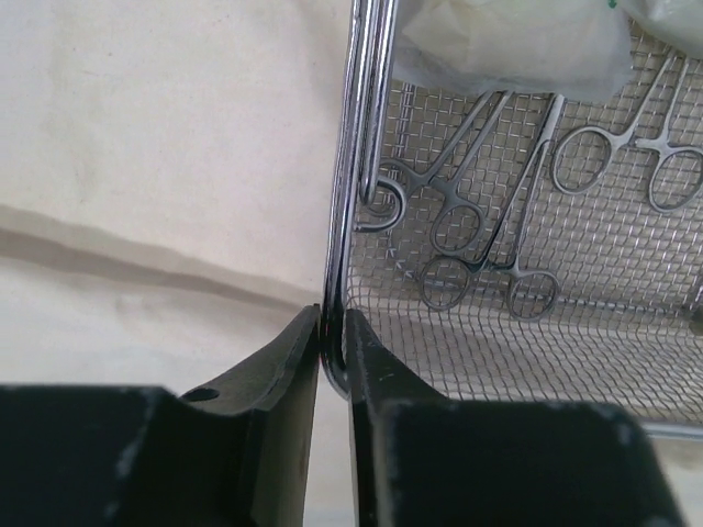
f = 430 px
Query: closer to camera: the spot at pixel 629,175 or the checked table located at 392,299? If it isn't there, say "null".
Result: null
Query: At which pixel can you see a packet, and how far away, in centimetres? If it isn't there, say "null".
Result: 505,49, 15.9 centimeters
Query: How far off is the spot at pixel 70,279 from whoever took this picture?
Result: 21.0 centimeters.
